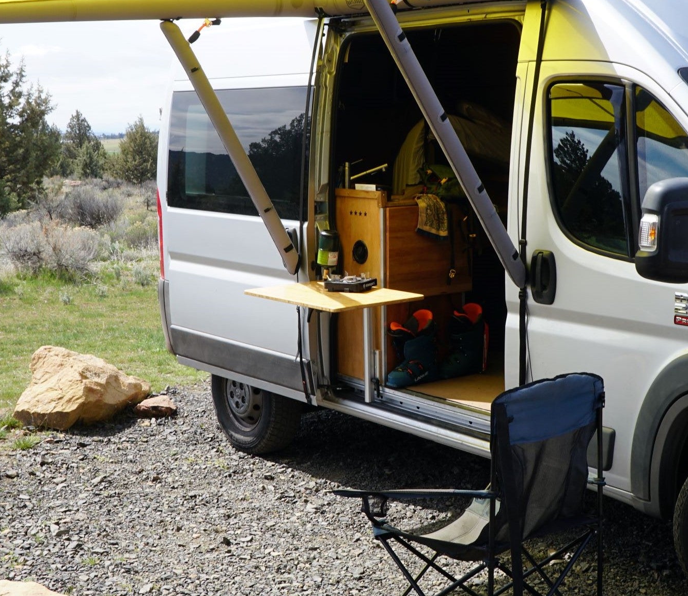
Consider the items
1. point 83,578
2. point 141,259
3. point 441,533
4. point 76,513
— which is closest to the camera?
point 441,533

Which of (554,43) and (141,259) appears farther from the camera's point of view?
(141,259)

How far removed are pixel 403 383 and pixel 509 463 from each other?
6.54ft

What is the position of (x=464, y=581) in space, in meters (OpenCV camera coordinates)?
(0.43, 1.01, 3.61)

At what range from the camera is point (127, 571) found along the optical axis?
465 cm

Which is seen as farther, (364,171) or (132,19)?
(364,171)

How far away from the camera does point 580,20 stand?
13.4 feet

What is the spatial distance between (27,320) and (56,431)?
17.1ft

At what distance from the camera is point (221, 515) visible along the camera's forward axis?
5333 millimetres

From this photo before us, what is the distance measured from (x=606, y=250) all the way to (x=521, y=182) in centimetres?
52

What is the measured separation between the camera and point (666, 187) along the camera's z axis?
343cm

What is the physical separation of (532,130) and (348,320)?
1697 millimetres

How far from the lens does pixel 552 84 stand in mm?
4216

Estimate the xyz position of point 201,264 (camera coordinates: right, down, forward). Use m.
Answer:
(-0.88, -0.21, 6.22)

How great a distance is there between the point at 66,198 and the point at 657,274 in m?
20.8

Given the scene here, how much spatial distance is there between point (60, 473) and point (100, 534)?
1.06 meters

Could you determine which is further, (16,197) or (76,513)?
(16,197)

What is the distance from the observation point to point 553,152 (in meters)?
4.24

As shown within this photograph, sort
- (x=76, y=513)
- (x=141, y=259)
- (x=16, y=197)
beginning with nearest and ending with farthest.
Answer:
1. (x=76, y=513)
2. (x=141, y=259)
3. (x=16, y=197)

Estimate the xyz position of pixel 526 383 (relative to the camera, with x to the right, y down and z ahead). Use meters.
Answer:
(0.75, 0.35, 4.15)

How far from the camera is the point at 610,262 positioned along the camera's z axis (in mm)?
4000

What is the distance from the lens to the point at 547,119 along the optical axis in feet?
13.9

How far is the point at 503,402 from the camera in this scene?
3322mm
